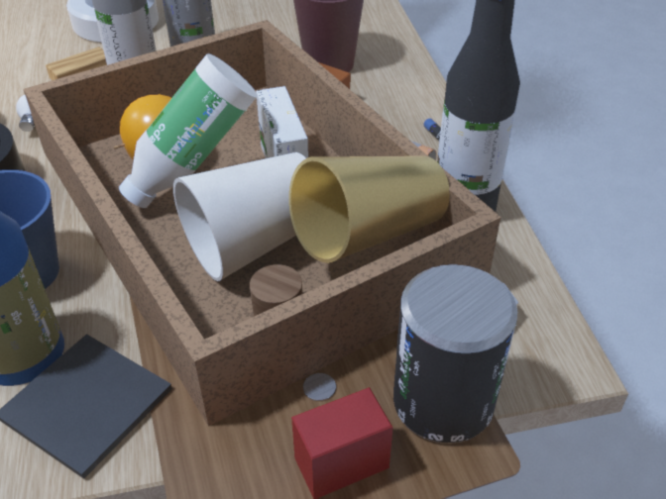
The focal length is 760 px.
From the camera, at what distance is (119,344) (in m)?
0.60

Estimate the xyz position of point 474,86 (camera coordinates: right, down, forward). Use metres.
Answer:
(0.112, -0.129, 0.597)

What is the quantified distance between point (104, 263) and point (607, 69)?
1910mm

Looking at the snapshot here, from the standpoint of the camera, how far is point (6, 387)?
22.48 inches

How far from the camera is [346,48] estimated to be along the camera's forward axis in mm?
856

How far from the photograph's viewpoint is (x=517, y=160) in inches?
74.30

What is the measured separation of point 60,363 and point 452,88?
1.219ft

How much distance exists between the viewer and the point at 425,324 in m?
0.47

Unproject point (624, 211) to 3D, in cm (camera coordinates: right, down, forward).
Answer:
(68.0, -8.9, 174.8)

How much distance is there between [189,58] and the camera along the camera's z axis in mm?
784

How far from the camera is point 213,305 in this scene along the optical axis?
621 millimetres

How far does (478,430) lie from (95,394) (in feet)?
0.90

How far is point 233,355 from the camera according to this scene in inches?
20.04

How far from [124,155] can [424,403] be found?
0.42 metres

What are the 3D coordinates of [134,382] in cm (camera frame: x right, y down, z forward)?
(-14.6, 9.8, 56.2)

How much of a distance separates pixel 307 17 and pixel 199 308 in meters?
0.37

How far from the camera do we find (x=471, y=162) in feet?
2.11

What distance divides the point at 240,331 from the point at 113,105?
0.36m
